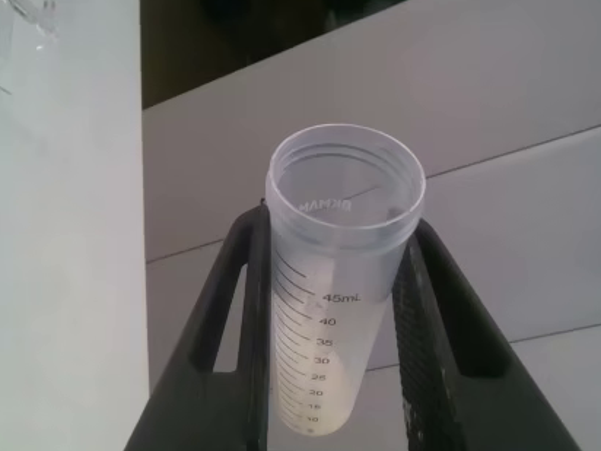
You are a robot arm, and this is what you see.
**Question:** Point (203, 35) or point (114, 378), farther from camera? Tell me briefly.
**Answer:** Point (203, 35) is more distant.

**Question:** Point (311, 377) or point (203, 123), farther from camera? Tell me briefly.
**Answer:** Point (203, 123) is more distant.

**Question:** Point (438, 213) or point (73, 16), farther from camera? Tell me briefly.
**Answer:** Point (438, 213) is more distant.

